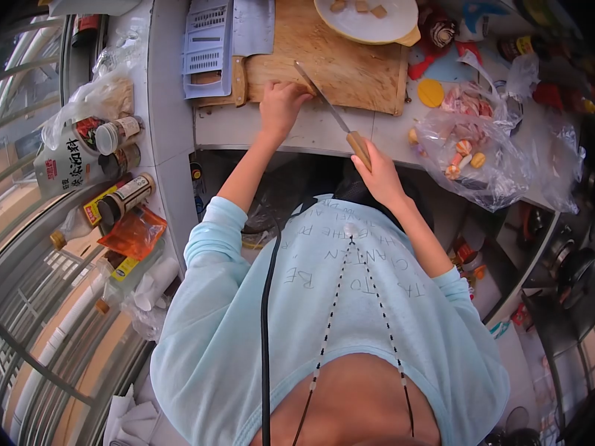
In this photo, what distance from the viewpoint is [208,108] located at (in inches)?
18.56

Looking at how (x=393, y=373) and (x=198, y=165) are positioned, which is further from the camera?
(x=198, y=165)

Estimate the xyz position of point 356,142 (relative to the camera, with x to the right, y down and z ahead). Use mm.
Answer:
(99, -134, 356)

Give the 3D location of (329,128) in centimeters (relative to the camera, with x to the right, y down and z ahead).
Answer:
(7.2, -21.2, 47.7)

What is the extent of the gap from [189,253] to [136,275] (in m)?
0.262

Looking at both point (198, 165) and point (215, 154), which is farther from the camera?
point (215, 154)

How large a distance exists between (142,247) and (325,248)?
412mm

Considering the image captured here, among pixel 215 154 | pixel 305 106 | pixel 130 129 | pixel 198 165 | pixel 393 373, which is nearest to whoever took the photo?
pixel 393 373

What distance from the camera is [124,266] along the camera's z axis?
0.380 m

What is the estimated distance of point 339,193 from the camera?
0.457 meters

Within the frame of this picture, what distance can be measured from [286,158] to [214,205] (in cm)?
71.7

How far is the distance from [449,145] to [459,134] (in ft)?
0.134

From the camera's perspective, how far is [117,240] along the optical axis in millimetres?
407

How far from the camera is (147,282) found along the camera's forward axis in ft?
1.373

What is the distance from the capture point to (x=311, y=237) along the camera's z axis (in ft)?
1.039

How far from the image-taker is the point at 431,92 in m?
0.377

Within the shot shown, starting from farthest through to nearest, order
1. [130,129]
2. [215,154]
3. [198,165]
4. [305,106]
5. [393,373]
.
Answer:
[215,154] → [198,165] → [305,106] → [130,129] → [393,373]

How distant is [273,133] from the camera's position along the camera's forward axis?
1.218 feet

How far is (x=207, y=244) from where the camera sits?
0.280 metres

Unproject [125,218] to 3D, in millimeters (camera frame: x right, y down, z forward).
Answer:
(-419, -15, 440)

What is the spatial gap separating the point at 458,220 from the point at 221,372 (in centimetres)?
151.2

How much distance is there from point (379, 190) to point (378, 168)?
0.037 m

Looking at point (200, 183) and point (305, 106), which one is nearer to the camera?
point (305, 106)
